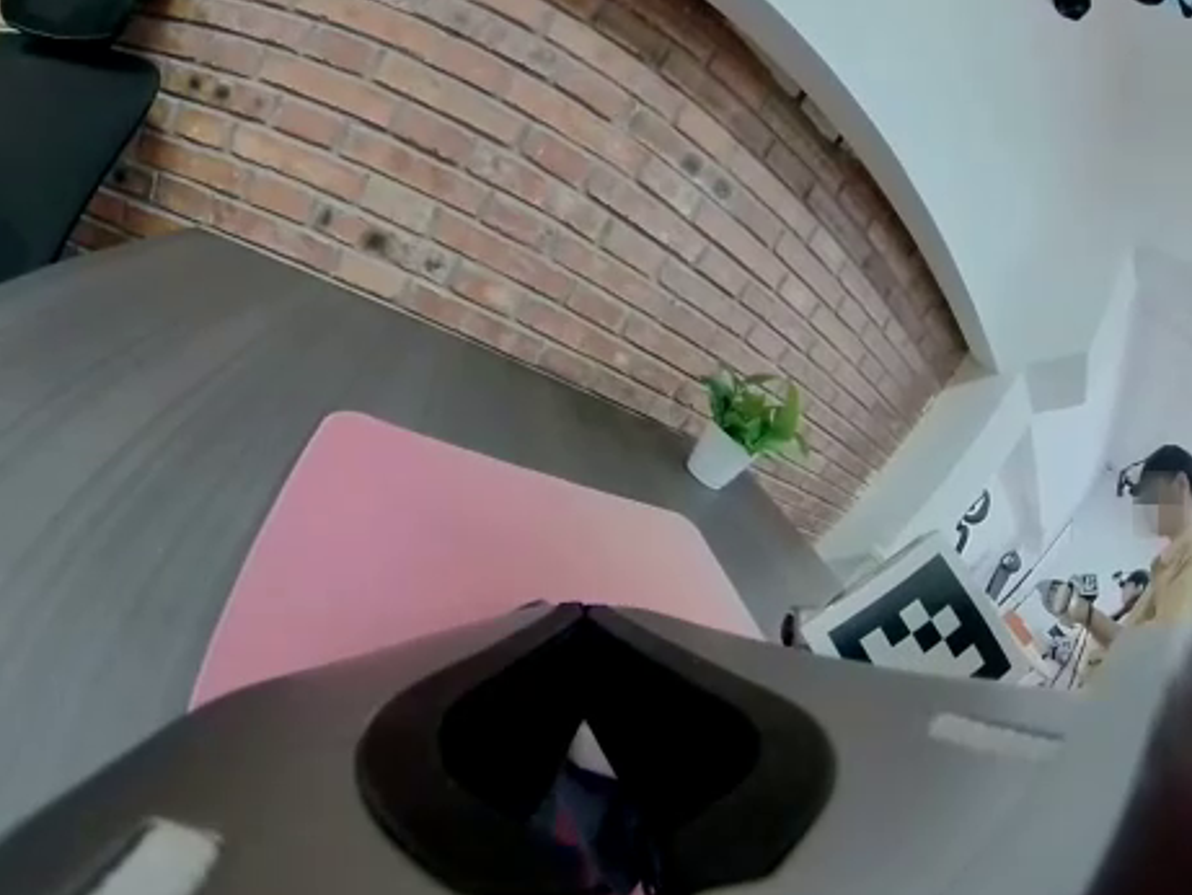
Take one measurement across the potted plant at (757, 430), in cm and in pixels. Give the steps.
Physical span ~ 16.0 cm
Opposite edges: (704, 430), (800, 430)
Apparent span = 800 - 704 = 96 px
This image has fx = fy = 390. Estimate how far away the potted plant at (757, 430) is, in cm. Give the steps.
Depth = focal length * physical span / apparent span = 390 * 16.0 / 96 = 65.0 cm
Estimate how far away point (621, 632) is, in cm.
8.6
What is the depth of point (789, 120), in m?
0.547
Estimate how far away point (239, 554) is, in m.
0.168
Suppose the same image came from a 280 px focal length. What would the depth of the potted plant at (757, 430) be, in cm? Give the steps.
Depth = focal length * physical span / apparent span = 280 * 16.0 / 96 = 46.7 cm
